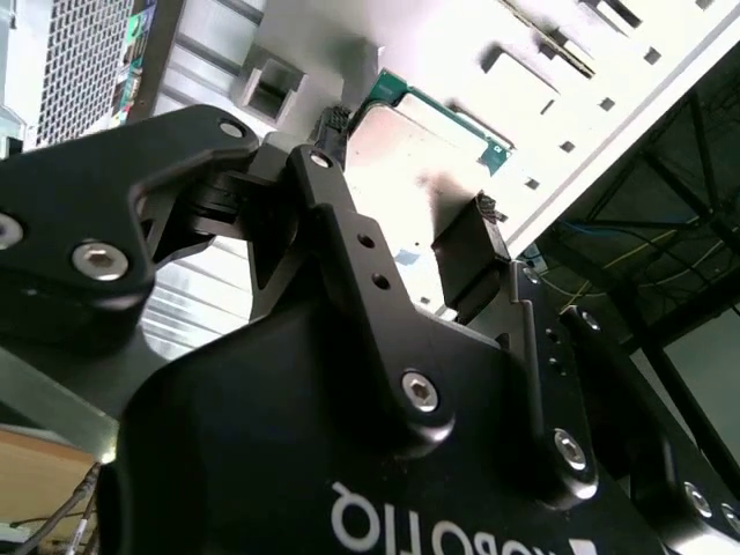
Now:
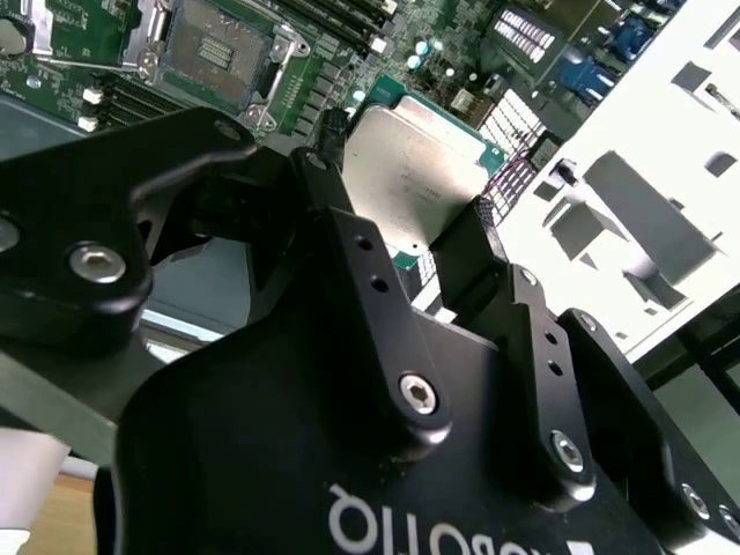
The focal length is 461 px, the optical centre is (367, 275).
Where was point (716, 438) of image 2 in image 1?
hidden
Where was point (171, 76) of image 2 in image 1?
out of view
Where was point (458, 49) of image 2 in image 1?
out of view
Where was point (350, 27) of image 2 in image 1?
out of view
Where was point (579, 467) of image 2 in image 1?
on the gripper
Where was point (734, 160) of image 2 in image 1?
[503, 53]
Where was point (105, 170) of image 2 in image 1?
on the gripper
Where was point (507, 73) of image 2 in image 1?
out of view
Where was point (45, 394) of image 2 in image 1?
on the gripper
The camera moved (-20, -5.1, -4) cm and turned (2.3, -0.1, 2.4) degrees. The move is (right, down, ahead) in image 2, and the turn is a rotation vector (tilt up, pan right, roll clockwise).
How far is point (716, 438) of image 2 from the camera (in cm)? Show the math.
Same point in image 1: hidden, so can't triangulate
Depth by eye ≈ 158.5 cm
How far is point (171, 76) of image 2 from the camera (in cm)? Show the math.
Same point in image 1: out of view, so can't triangulate
Depth by eye ≈ 29.8 cm
